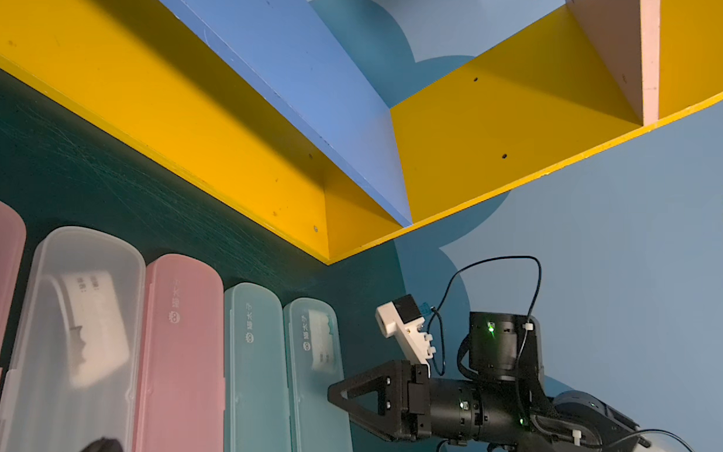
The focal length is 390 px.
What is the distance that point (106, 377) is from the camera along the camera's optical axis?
0.252 meters

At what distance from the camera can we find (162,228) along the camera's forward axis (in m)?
0.347

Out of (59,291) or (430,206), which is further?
(430,206)

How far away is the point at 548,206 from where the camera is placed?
2.587ft

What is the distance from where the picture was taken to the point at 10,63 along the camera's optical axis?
26.4cm

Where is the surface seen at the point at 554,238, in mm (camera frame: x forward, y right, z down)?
(774, 351, 22)

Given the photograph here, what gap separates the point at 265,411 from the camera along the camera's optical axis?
0.370m

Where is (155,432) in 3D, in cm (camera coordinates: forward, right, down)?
(26.9, -14.9, 13.9)

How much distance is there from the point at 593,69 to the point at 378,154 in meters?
0.250

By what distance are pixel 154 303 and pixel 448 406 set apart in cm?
29.9

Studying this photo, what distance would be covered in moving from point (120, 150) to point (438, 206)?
362 mm

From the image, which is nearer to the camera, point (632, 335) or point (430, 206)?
point (430, 206)

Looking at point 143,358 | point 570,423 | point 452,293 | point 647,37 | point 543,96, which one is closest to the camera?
point 143,358

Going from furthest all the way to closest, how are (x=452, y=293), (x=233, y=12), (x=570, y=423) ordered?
1. (x=452, y=293)
2. (x=570, y=423)
3. (x=233, y=12)

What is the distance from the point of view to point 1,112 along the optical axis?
25.7cm

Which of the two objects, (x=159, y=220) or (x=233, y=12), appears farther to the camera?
(x=159, y=220)

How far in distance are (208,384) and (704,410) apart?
2.318 feet

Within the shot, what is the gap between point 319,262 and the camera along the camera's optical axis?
564 mm

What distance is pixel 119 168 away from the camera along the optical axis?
0.327 meters

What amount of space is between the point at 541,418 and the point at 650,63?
30.6 centimetres

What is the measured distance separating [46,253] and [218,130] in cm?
23.8

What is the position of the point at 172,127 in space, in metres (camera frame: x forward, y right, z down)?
(0.385, -0.197, -0.094)

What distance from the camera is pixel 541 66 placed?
19.68 inches
